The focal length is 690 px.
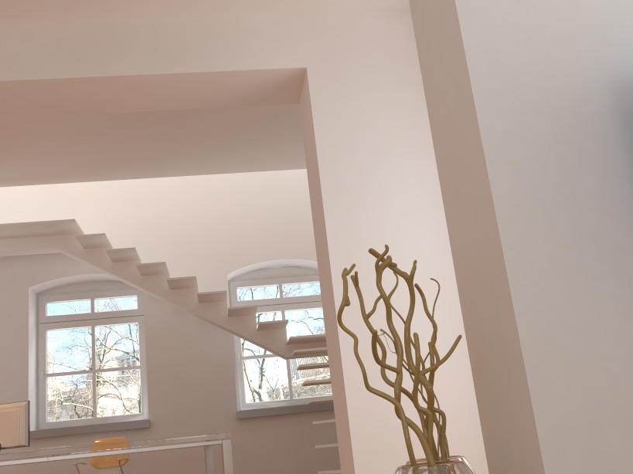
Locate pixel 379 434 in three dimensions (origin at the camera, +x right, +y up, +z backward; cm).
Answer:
(36, -113, -392)

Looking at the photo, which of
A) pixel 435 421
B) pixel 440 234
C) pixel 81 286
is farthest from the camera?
pixel 81 286

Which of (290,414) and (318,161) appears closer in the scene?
(318,161)

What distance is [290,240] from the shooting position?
27.4ft

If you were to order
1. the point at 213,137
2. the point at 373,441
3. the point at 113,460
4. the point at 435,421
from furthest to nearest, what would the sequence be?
the point at 113,460 > the point at 213,137 > the point at 373,441 > the point at 435,421

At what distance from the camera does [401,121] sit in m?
4.53

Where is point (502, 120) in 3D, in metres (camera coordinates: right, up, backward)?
(0.48, 0.30, -1.80)

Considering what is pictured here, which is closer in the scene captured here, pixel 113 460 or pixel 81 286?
pixel 113 460

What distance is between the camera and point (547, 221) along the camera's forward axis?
5.66 ft

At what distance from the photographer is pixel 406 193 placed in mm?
4385

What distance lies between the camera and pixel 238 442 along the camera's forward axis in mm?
7568

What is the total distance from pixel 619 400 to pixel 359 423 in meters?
2.45

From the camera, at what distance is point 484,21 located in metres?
1.88

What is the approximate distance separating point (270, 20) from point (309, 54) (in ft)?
1.19

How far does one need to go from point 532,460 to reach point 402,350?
387 millimetres

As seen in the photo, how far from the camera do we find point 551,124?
1.81 meters

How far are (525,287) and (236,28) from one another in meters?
3.45

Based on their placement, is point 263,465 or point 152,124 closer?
point 152,124

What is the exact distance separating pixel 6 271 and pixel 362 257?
528 cm

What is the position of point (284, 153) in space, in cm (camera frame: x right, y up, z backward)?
(-32, 84, -686)

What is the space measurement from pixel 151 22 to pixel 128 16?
149 millimetres

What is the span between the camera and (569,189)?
1760 millimetres

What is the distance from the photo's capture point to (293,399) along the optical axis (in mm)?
8104
